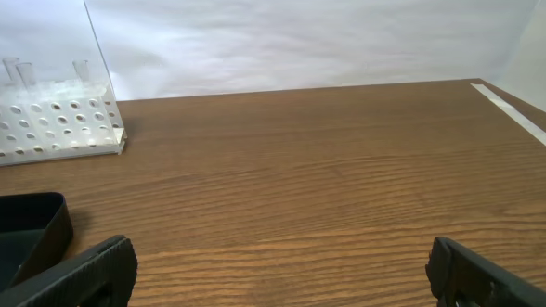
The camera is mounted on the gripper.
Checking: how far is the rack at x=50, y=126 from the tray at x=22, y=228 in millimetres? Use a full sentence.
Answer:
The distance of the rack at x=50, y=126 from the tray at x=22, y=228 is about 148 millimeters.
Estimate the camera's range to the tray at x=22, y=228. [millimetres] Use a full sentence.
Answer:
The tray at x=22, y=228 is at a depth of 311 millimeters.
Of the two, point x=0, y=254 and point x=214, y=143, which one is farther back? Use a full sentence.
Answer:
In this photo, of point x=0, y=254 and point x=214, y=143, the more distant one is point x=214, y=143.
